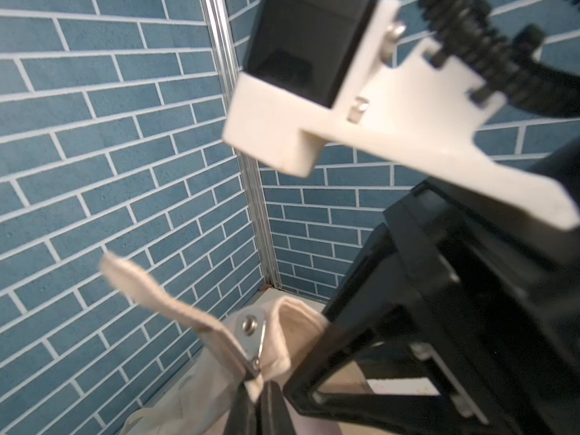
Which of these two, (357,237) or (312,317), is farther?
(357,237)

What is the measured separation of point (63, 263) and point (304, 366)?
42.3cm

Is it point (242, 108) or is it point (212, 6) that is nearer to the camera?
point (242, 108)

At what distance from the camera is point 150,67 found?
0.45 metres

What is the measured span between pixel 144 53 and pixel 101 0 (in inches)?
3.12

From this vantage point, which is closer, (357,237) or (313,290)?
(357,237)

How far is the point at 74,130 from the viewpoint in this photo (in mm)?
359

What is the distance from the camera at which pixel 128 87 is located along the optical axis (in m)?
0.42

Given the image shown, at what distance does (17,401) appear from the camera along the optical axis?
308 millimetres

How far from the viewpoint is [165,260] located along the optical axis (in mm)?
498

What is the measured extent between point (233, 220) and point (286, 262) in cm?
19.1

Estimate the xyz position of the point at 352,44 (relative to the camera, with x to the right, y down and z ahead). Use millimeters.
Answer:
(15, -41, 74)

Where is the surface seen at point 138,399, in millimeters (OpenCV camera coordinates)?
(-296, 332, 465)

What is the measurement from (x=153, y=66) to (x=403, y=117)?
518 millimetres

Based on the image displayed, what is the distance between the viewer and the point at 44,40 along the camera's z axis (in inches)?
12.94

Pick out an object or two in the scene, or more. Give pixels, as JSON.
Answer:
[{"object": "silver metal buckle", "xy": [252, 336]}]

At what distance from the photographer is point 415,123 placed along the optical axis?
8.2cm

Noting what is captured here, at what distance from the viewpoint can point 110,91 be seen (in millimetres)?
401
